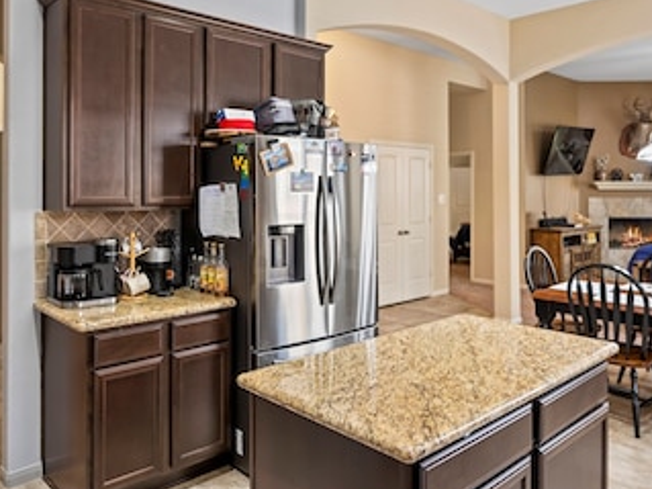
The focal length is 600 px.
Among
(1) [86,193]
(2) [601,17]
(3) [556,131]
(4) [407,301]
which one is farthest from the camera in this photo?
(3) [556,131]

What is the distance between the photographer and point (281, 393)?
1745 millimetres

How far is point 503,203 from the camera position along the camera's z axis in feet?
20.9

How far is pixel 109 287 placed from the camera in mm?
3004

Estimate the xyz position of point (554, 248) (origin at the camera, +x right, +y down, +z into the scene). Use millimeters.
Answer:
(3233, 17, 8703)

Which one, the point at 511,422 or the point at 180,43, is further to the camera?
the point at 180,43

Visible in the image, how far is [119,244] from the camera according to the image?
329cm

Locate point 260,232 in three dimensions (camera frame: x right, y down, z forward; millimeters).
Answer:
(-330, -73, 3044)

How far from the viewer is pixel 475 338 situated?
2.38 meters

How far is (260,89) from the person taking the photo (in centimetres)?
360

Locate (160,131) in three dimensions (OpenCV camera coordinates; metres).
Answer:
(-0.88, -0.61, 3.15)

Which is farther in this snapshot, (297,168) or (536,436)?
(297,168)

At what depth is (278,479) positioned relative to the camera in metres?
1.81

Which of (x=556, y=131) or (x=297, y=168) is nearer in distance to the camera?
(x=297, y=168)

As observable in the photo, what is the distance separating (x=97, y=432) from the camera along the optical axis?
274 cm

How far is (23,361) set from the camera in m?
3.04

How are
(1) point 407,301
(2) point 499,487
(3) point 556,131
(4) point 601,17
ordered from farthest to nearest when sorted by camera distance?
(3) point 556,131 → (1) point 407,301 → (4) point 601,17 → (2) point 499,487

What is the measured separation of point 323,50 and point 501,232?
10.9 ft

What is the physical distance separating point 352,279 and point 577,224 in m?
7.06

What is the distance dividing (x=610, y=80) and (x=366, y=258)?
8089 mm

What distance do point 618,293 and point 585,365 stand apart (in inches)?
76.2

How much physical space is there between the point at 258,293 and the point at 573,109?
850cm

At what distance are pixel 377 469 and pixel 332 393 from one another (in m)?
0.27
